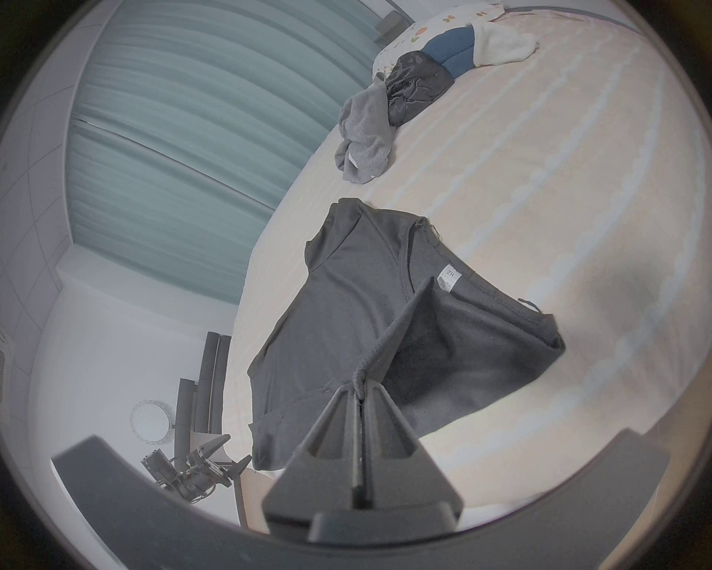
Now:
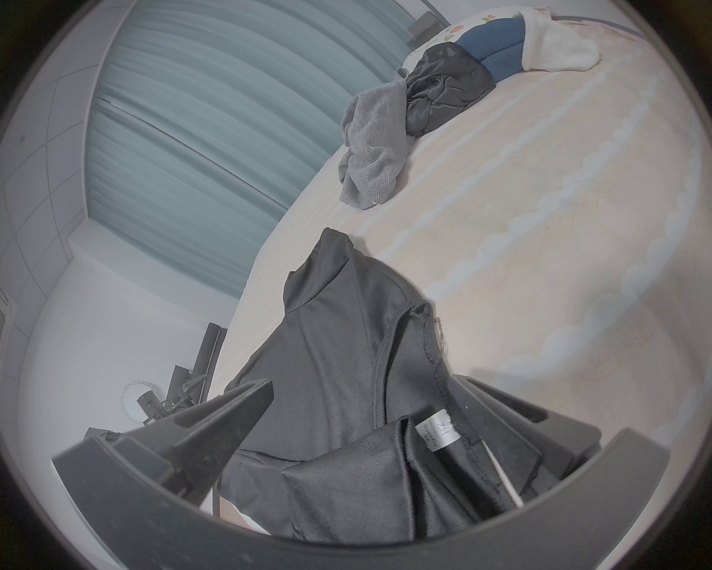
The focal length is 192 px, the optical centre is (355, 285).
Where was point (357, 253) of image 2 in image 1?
[369, 207]
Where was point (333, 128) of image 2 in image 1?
[312, 126]
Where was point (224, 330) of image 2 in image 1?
[224, 336]
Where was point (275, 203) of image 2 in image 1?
[262, 206]
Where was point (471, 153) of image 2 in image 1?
[438, 133]
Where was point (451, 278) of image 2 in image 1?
[435, 204]
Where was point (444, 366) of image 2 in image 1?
[442, 245]
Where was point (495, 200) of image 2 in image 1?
[455, 158]
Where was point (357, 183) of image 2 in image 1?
[357, 163]
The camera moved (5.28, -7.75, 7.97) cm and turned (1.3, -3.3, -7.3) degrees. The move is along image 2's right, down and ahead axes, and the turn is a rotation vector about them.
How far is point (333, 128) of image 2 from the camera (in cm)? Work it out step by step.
In image 1: (312, 126)
Lens distortion: too large to triangulate
Estimated depth ≈ 111.9 cm
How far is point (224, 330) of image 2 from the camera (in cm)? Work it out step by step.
In image 1: (224, 336)
Lens distortion: too large to triangulate
Estimated depth ≈ 208.4 cm
